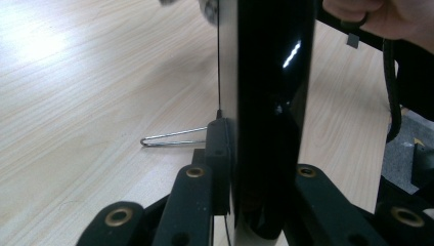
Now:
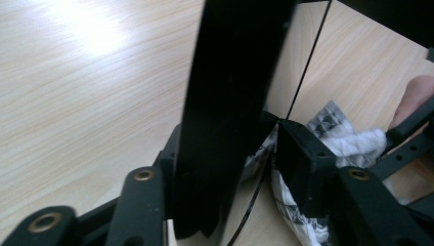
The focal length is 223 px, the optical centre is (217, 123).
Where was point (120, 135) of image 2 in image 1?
[28, 156]
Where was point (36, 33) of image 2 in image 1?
out of view
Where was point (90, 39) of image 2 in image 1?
out of view
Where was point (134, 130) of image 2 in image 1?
[46, 148]
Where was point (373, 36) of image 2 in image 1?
hidden
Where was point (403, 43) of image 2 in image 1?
[327, 31]
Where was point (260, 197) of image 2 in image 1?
hidden
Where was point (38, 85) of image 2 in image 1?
out of view
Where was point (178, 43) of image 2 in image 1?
[99, 50]
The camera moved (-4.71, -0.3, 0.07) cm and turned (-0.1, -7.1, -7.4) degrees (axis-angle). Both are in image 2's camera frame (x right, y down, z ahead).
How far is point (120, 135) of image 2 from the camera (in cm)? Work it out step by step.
Match in image 1: (28, 156)
Lens distortion: small
Without the rotation = (28, 156) rotated by (0.1, 7.1, 7.4) degrees = (69, 132)
Disparity in x = 69 - 120 = -51 px
Pixels from centre = 69 - 217 = -148 px
Depth = (focal length × move right - pixels from centre × move ahead) / disparity = (223 × (-4.71) - (-148) × 0.07) / (-51) = (-1050.33 - (-10.36)) / (-51) = -1039.97 / (-51) = 20.4 cm
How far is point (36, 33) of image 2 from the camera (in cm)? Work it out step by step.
Match in image 1: out of view, so can't triangulate
Depth by eye ≈ 25.2 cm
